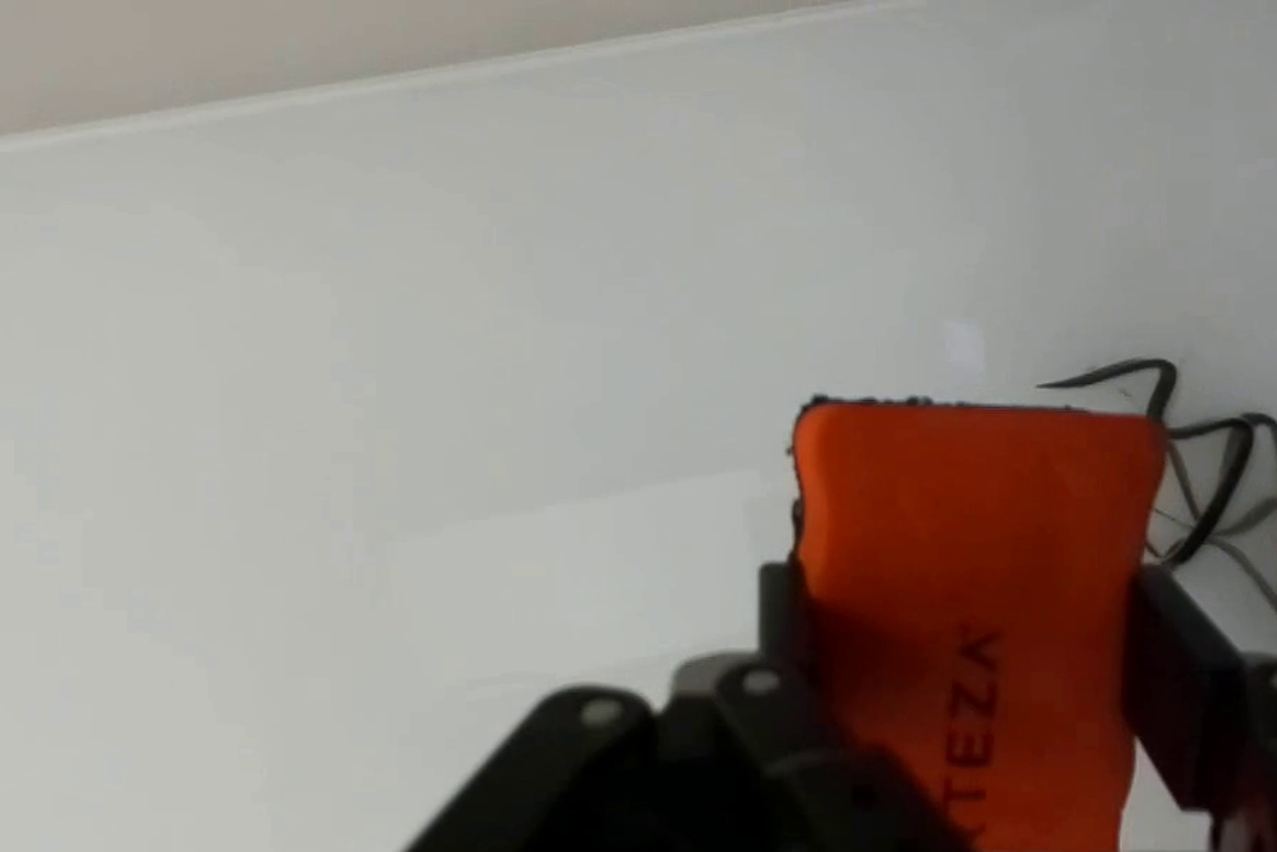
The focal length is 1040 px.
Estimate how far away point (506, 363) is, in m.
0.30
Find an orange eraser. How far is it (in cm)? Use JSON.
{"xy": [971, 536], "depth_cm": 15.0}
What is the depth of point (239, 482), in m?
0.31
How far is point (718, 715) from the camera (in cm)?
12.1
